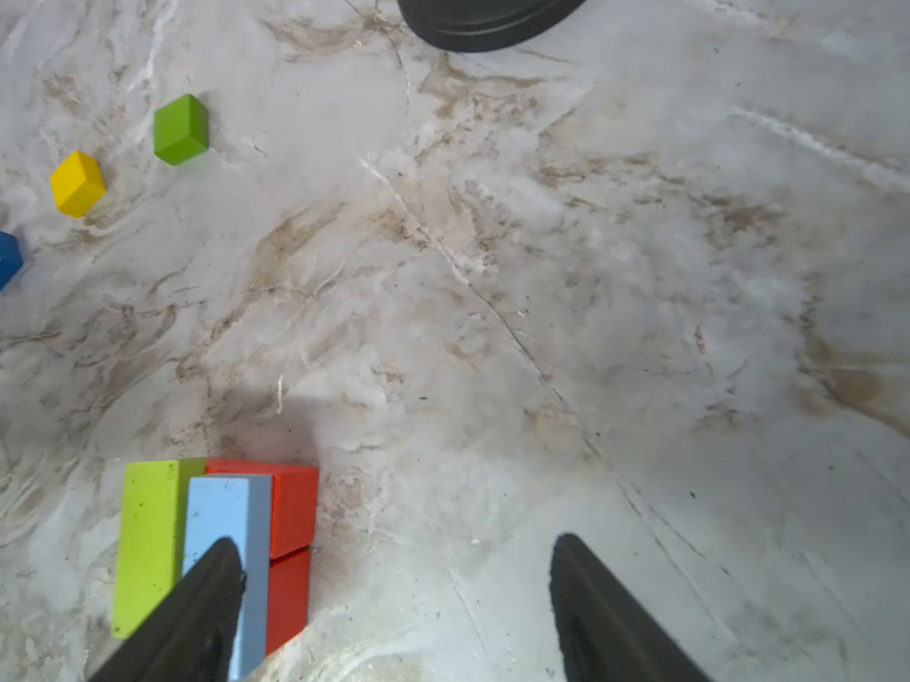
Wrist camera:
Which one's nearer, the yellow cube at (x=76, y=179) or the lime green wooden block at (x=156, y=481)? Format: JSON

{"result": "lime green wooden block"}

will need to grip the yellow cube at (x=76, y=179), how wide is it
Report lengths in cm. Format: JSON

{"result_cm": 3.6}

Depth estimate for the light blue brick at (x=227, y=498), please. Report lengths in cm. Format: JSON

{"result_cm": 16.5}

